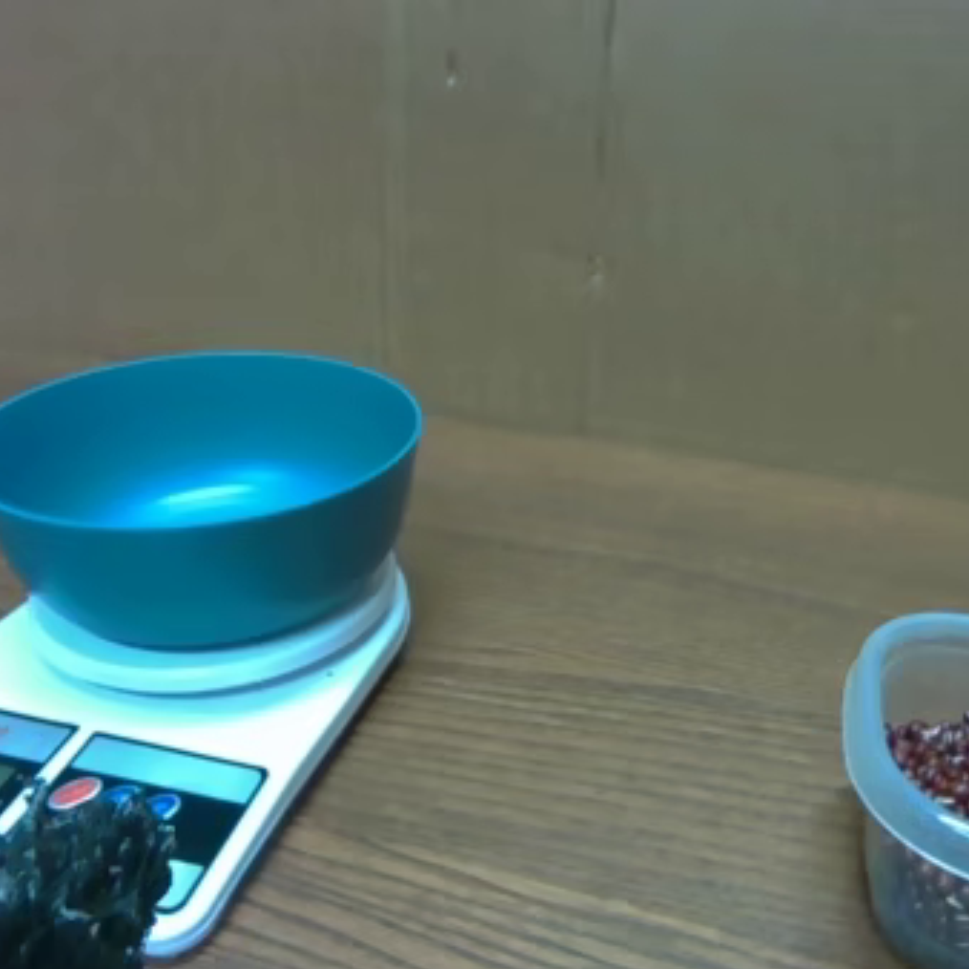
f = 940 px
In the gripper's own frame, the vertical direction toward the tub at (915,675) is down.
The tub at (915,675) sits 25.6 cm from the gripper's fingertips.
